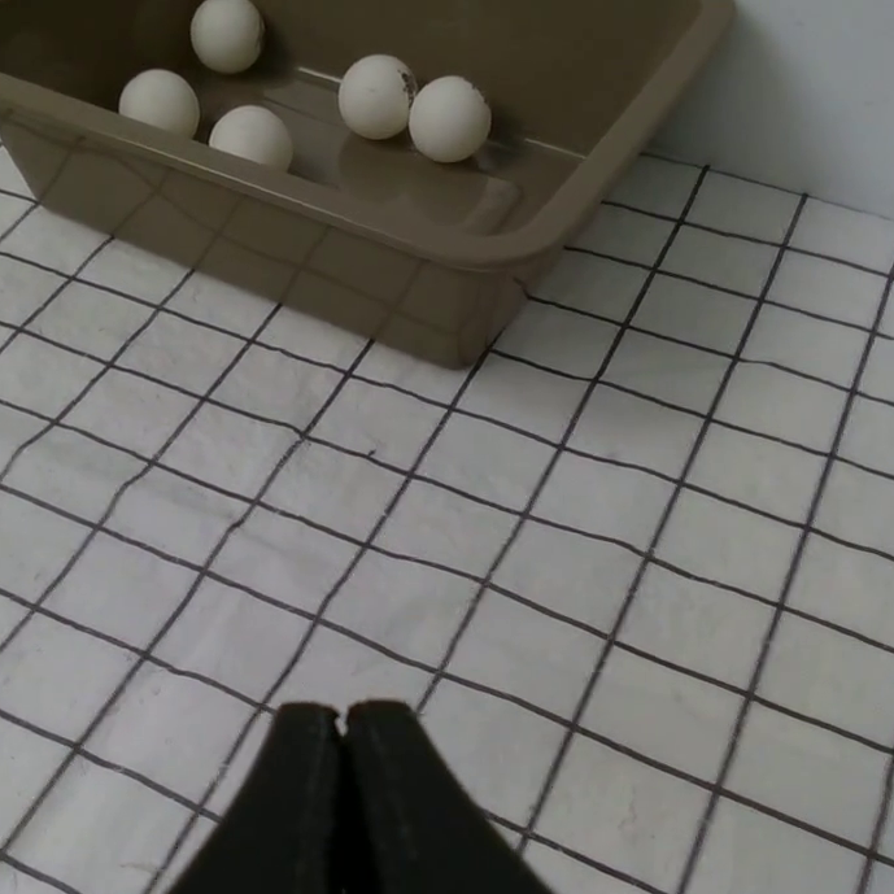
need width of the ball located at [452, 109]
(Unit: centimeters) Number only.
Answer: 4.0
What distance is the ball located at [452, 109] from the camera at (centimeters)? Number only.
Answer: 58.1
